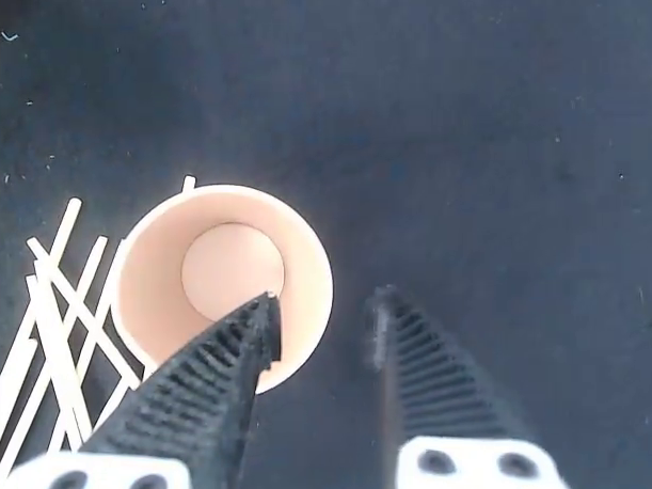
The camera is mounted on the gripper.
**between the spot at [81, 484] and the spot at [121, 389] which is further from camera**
The spot at [121, 389]

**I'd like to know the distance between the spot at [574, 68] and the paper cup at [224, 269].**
About 9.6 inches

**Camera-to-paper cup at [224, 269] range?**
About 10.6 inches

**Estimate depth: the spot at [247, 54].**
About 10.8 inches

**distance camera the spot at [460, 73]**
About 11.3 inches

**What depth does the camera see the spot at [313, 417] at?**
About 11.0 inches

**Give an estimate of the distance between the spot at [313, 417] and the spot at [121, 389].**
About 4.2 inches

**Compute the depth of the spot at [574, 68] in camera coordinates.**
About 11.6 inches

